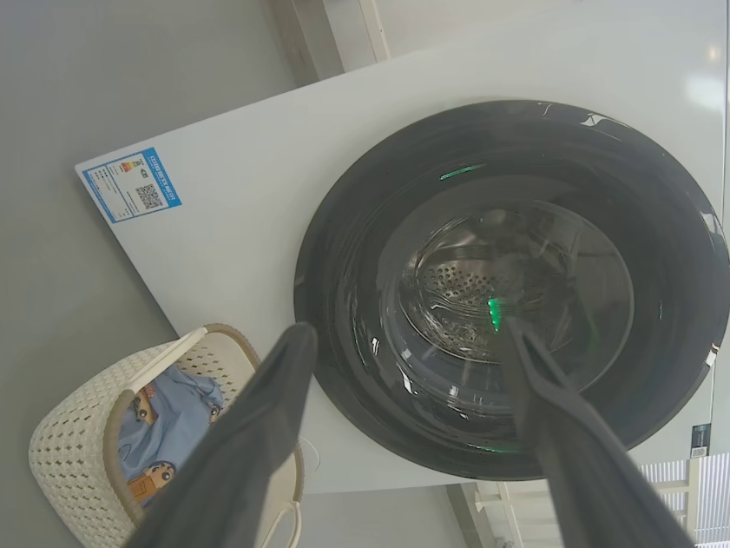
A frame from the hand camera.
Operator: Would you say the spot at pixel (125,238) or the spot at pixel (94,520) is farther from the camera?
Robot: The spot at pixel (125,238)
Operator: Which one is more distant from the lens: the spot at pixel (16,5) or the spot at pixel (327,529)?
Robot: The spot at pixel (327,529)
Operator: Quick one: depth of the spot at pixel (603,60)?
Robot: 0.36 meters
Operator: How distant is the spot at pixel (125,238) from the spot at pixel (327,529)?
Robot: 0.72 meters
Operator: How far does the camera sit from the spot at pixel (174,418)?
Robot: 0.48 meters
